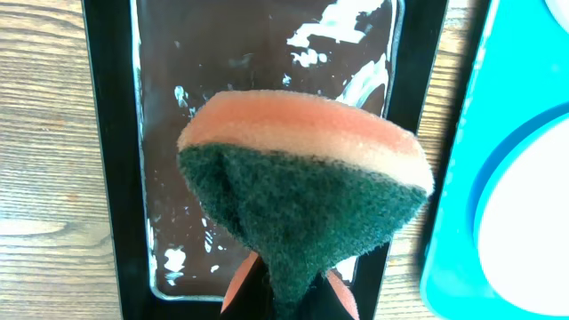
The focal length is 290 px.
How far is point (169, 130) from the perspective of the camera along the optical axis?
205mm

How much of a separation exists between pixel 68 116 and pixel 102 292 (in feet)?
0.513

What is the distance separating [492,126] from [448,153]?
0.036 meters

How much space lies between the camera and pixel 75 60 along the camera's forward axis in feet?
0.628

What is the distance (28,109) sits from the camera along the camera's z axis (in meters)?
0.200

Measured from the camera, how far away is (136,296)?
22.1cm

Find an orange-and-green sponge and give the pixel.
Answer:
(302, 179)

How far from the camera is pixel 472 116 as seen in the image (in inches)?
8.28

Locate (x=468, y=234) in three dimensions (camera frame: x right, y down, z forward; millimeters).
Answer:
(154, 62, 242)

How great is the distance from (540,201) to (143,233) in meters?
0.317

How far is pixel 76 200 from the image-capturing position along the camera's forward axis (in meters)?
0.223

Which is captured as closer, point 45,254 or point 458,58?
point 458,58

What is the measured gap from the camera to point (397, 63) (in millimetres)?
194

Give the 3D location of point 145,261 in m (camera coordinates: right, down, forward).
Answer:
(-0.113, 0.082, 0.232)

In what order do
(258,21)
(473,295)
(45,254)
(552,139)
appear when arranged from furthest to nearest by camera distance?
(473,295), (45,254), (552,139), (258,21)

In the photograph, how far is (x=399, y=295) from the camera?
0.265 meters

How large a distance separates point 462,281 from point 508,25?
210 millimetres

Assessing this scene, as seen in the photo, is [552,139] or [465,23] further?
[552,139]
